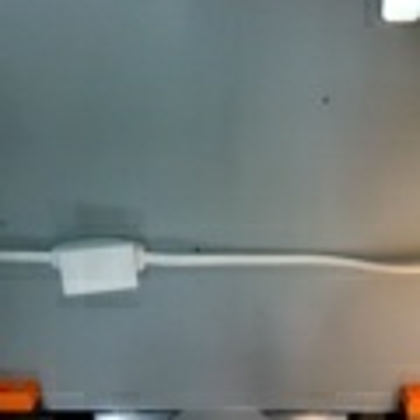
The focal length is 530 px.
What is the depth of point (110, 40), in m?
0.305
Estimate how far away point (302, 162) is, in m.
0.328
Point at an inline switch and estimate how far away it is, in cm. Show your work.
Location: (96, 267)
Endpoints: (57, 267), (141, 267)
Apparent size = 141 − 57 = 84 px
Real size ≈ 5.0 cm
Depth = focal length × real size ÷ apparent size = 530 × 5.0 ÷ 84 = 31.5 cm
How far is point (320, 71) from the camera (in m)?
0.310
